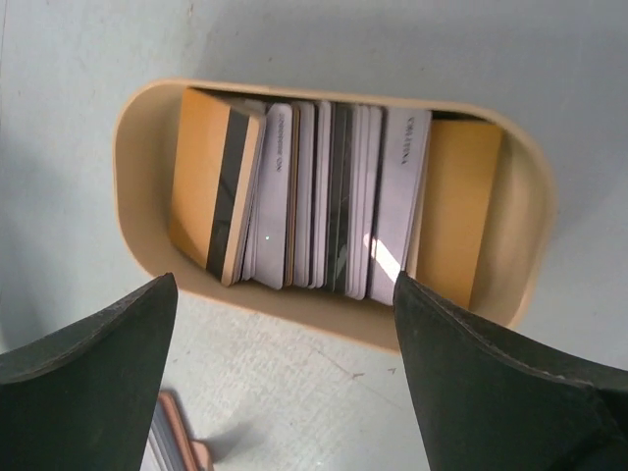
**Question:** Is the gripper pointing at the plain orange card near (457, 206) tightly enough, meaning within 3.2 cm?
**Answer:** No.

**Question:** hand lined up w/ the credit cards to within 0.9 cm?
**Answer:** No.

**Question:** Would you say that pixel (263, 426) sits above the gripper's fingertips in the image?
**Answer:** No.

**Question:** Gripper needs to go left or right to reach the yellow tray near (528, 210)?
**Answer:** right

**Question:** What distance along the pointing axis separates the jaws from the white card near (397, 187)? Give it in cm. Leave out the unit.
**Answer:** 4.3

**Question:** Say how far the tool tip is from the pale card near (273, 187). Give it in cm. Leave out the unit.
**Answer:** 5.4

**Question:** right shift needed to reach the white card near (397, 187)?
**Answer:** Yes.

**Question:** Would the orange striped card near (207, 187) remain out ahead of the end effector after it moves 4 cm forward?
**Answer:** Yes.

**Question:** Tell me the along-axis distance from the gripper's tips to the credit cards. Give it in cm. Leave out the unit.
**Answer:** 5.0

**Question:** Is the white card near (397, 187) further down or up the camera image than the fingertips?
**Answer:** Up.

